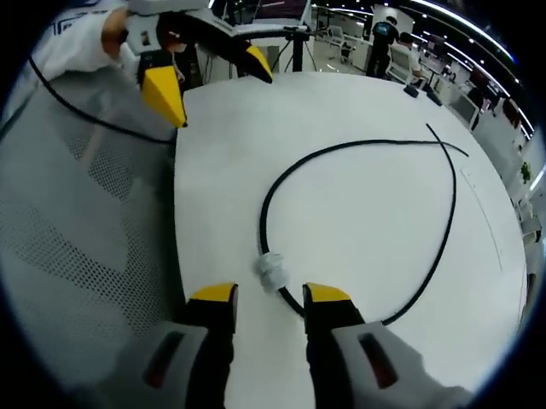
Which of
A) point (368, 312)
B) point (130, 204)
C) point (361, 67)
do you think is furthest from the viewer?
point (361, 67)

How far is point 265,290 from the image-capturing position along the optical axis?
0.491ft

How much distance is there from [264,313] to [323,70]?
11.538 ft

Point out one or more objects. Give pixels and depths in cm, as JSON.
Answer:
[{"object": "gland", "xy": [271, 271], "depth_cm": 14.6}]

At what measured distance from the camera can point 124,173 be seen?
0.527ft

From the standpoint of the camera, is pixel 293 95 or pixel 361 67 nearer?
pixel 293 95

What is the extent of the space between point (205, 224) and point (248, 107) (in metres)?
0.237

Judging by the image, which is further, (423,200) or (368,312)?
(423,200)

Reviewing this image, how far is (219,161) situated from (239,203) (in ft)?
0.241

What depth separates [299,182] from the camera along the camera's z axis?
21.0 centimetres

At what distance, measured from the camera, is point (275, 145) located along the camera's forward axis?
0.243 meters

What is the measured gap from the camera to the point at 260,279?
15.5 cm

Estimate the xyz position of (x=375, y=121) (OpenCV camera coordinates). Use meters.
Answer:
(0.208, -0.172, 0.294)

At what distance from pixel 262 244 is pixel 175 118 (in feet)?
0.426

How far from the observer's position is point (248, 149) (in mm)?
239

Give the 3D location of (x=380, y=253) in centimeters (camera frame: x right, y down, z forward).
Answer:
(11.6, 5.2, 16.5)

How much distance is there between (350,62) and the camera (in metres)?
2.812

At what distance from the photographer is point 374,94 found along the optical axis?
37.6 centimetres
